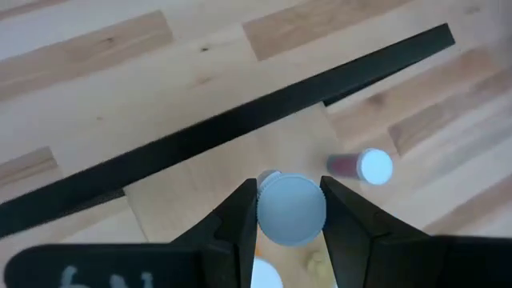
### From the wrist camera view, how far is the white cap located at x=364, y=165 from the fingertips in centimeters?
Approximately 10.9 centimetres.

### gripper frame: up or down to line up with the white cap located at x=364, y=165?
Down.

